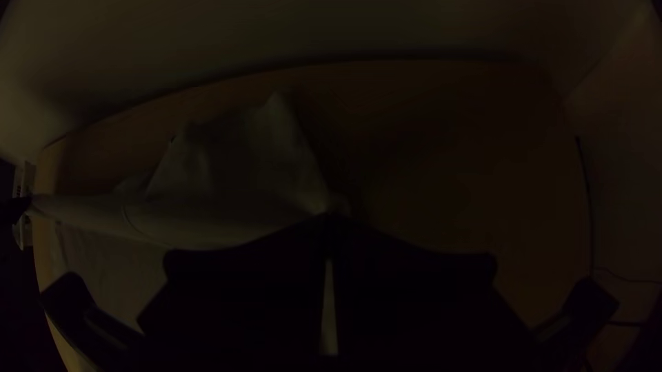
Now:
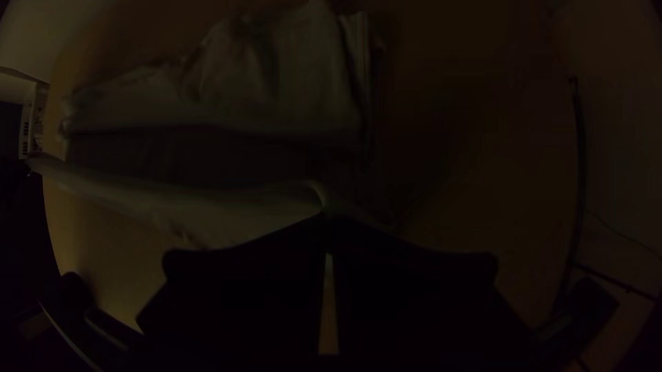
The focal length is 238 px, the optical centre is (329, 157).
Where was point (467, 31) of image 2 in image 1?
[487, 248]
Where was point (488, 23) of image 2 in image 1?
[515, 220]
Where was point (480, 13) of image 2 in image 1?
[508, 207]
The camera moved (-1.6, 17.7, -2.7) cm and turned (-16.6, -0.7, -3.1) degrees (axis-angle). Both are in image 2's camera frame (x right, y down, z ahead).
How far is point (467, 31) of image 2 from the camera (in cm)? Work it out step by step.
In image 1: (487, 248)
Lens distortion: too large to triangulate
Depth ≈ 20.2 cm
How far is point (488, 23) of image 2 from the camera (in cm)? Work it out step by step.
In image 1: (515, 220)
Lens distortion: too large to triangulate
Depth ≈ 20.0 cm
